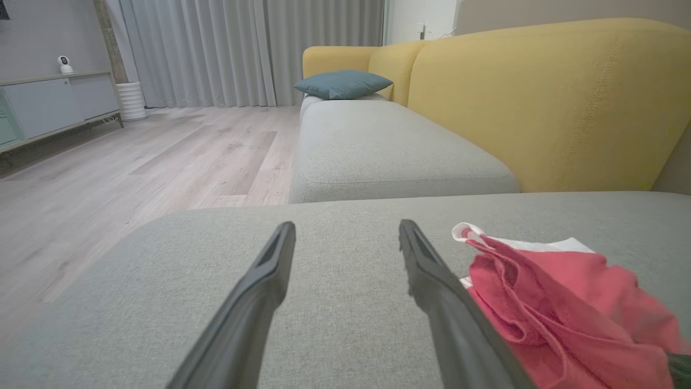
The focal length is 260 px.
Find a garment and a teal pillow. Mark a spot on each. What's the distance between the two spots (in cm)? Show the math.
Garment: pixel (561, 307), depth ~ 14.8 cm
Teal pillow: pixel (343, 84), depth ~ 155.5 cm
Gap in the image plane ~ 79.2 cm
Depth gap = 155.5 - 14.8 = 140.7 cm
Straight-line distance = sqrt(gap in the image plane**2 + depth gap**2) = sqrt(79.2**2 + 140.7**2) = 161.5 cm
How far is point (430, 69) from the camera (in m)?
1.218
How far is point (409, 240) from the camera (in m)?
0.092
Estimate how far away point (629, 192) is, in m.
0.488
